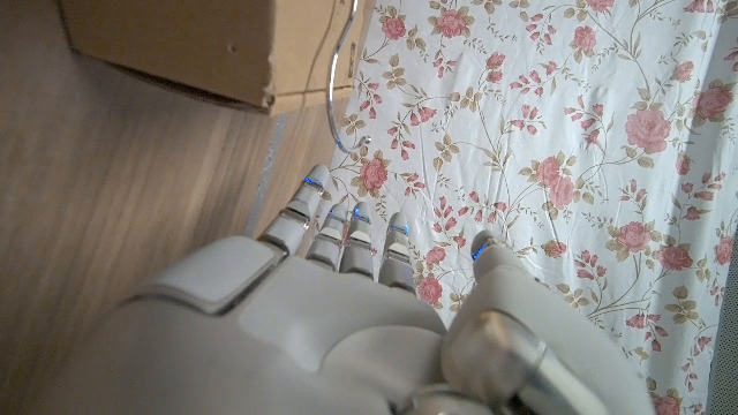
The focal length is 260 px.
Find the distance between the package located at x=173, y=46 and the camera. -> 0.078 m.
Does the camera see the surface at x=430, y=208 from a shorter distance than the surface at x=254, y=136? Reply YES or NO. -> NO.
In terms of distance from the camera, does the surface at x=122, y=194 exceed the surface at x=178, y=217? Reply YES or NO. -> NO.
